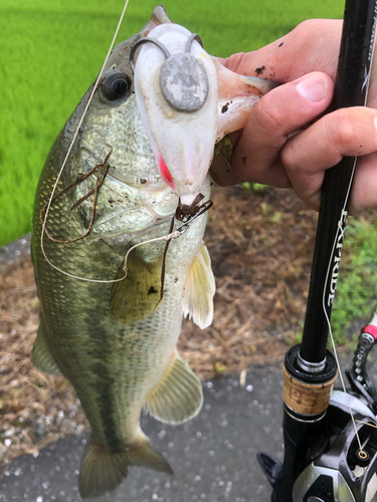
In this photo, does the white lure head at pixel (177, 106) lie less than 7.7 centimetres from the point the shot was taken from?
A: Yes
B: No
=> B
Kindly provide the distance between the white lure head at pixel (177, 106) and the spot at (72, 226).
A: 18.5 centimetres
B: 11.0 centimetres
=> B
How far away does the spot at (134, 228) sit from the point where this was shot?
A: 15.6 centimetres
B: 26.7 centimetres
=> B
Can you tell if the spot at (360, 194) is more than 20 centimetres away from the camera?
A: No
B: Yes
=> B
